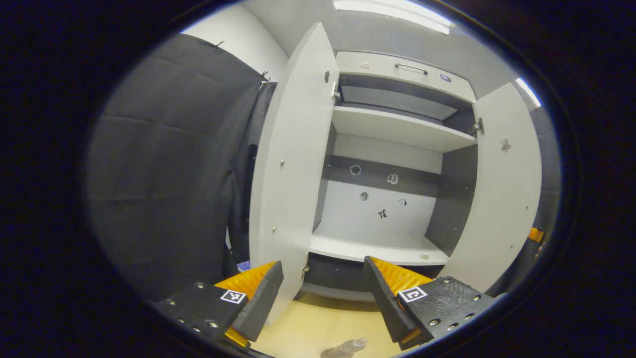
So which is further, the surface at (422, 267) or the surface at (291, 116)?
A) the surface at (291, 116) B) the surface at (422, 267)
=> B
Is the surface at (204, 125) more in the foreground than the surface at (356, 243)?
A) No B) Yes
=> A
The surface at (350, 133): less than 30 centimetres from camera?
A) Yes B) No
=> B
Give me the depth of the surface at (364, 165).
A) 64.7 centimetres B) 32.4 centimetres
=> A
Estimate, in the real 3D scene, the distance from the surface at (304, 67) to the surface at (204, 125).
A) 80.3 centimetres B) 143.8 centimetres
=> A
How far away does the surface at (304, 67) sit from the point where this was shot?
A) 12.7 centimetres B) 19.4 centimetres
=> B
